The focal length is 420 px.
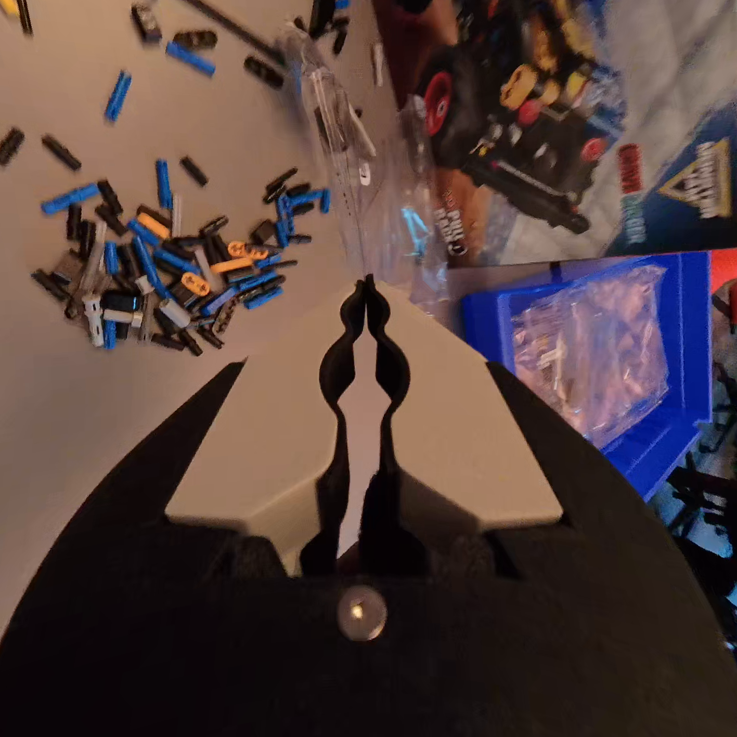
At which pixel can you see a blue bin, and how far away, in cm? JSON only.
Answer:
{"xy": [694, 364], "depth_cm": 47.2}

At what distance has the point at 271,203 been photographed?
0.795 feet

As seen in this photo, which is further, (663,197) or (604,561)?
(663,197)

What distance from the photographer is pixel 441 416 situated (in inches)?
3.25

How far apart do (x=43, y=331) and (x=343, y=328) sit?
0.165m

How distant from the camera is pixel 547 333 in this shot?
361 millimetres

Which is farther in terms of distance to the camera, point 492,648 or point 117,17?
point 117,17

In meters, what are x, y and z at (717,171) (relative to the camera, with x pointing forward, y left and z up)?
(0.177, -0.154, 0.088)

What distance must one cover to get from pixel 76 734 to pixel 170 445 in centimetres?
3.9

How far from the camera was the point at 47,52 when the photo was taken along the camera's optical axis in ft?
0.555

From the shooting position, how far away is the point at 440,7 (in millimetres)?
227

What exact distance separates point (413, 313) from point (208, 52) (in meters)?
0.208

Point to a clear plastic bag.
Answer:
(343, 137)

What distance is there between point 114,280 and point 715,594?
3.329 metres

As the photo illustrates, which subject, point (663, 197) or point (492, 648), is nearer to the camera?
point (492, 648)

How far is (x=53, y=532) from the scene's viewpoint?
207 mm

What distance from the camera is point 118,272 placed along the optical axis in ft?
0.654

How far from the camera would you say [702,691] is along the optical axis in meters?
0.051

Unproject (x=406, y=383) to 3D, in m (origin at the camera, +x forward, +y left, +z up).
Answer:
(0.091, -0.008, -0.002)
